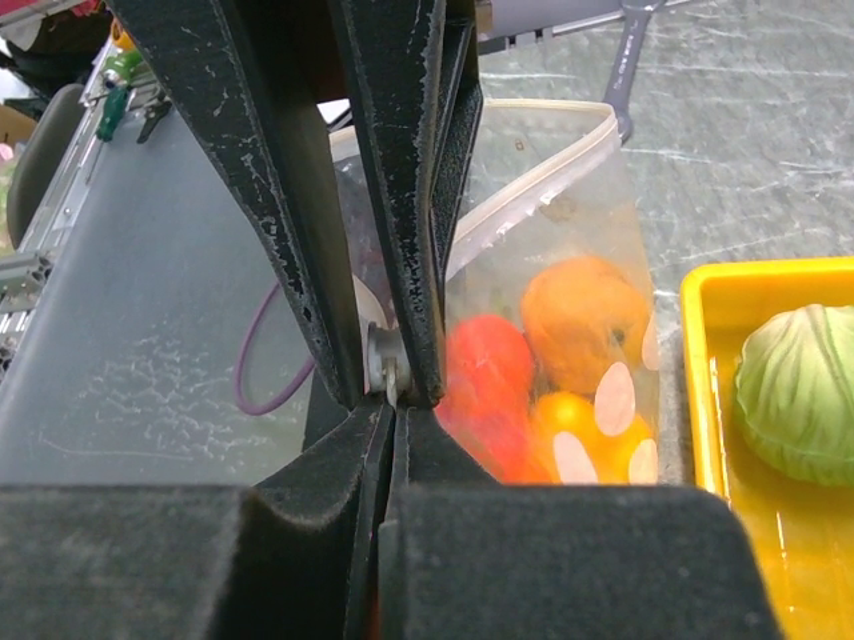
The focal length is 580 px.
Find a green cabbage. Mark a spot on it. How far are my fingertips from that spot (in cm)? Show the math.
Where the fingertips would meet: at (399, 390), depth ≈ 14.9 cm
Green cabbage: at (849, 394), depth ≈ 27.6 cm
Ahead = object depth − fingertip depth = 27.6 − 14.9 = 12.7 cm
Right of the fingertips ≈ 21.2 cm
Down from the fingertips ≈ 1.8 cm
Distance = √(ahead² + right² + down²) = √(12.7² + 21.2² + 1.8²) = 24.8 cm
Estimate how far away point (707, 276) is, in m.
0.352
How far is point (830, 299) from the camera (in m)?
0.346
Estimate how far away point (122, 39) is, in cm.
86.8
